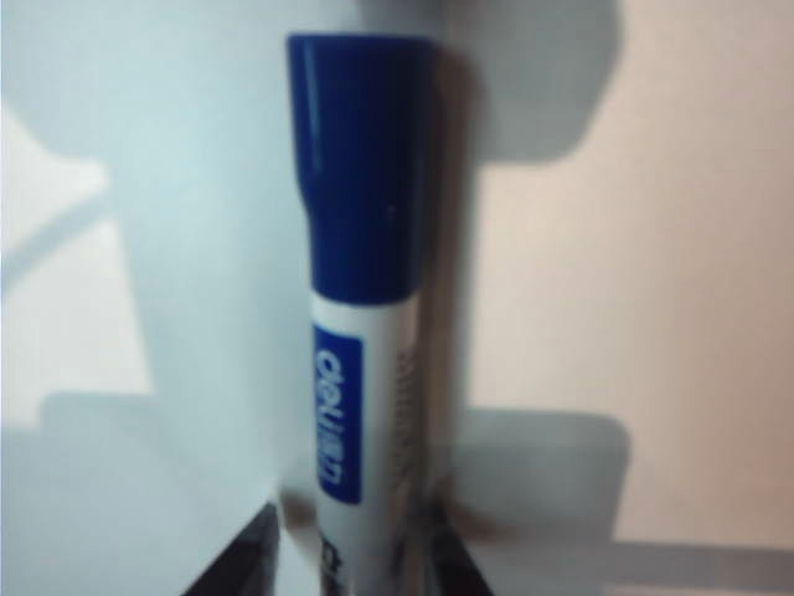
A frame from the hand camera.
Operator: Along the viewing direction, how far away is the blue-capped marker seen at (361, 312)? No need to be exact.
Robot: ~7 cm
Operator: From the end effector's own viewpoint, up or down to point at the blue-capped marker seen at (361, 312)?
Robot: up
